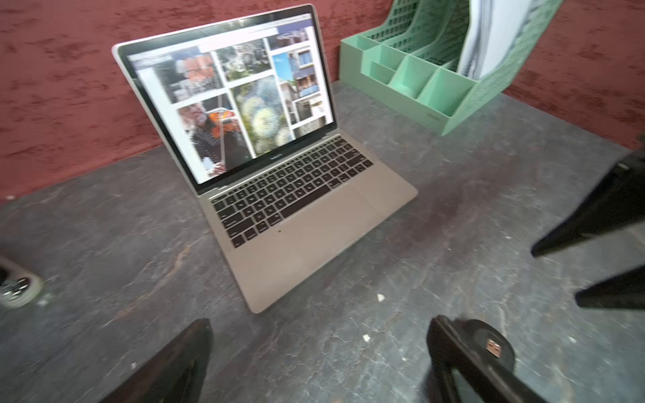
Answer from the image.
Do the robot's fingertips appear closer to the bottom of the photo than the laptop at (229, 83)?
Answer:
yes
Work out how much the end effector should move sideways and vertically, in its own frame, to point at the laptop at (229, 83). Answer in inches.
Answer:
left 5.6, up 3.2
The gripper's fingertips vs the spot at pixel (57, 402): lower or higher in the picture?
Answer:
higher
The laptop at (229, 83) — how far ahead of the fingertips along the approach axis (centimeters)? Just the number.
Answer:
33.0
